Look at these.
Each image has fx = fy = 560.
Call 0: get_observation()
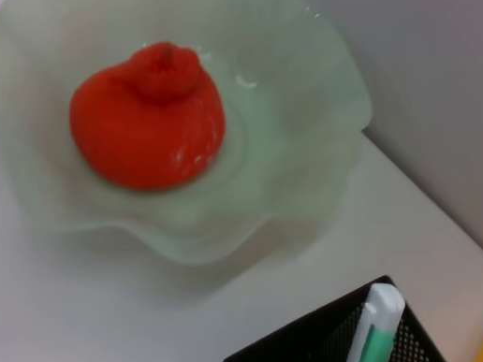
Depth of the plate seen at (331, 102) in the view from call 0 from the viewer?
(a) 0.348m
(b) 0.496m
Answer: a
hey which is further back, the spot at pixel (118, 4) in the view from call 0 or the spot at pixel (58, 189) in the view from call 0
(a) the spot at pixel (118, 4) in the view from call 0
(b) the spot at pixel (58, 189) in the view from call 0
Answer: a
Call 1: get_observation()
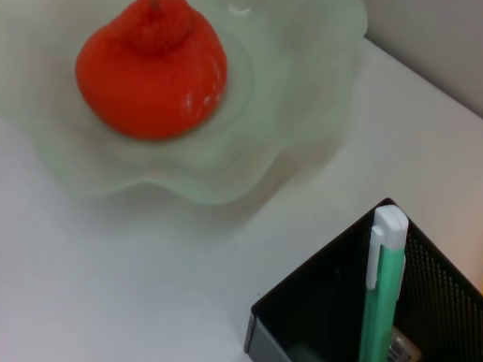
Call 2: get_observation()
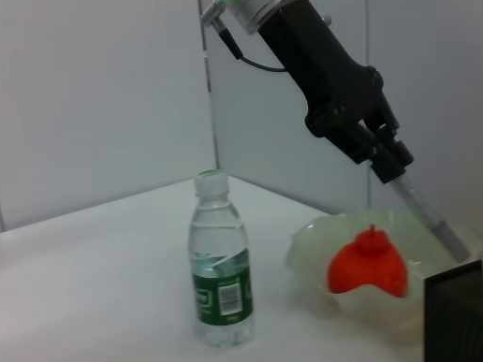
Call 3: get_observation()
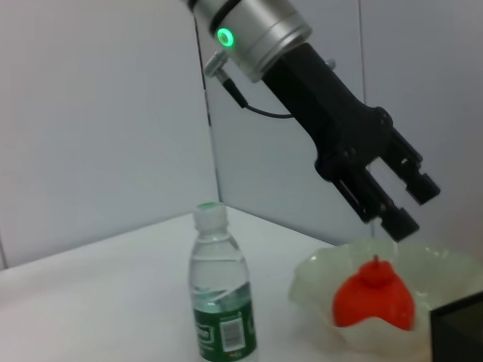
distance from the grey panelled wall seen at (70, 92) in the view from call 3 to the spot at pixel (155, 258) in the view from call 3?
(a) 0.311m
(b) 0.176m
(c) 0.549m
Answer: a
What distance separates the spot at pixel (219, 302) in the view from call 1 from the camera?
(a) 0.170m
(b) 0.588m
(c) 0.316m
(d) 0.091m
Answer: c
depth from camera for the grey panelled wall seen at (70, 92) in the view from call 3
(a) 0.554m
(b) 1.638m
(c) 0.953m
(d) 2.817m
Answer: c
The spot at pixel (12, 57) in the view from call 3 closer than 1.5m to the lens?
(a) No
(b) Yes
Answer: b
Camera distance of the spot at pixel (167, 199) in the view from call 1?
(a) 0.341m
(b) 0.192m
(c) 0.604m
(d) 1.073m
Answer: a
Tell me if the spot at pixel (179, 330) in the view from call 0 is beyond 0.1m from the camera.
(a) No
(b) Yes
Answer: b
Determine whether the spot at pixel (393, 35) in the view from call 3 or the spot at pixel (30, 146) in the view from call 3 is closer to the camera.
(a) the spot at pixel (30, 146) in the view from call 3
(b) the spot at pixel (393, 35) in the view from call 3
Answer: b
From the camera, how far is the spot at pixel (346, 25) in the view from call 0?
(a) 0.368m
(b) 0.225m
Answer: a
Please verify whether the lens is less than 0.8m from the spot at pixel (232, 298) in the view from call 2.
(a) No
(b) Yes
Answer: b
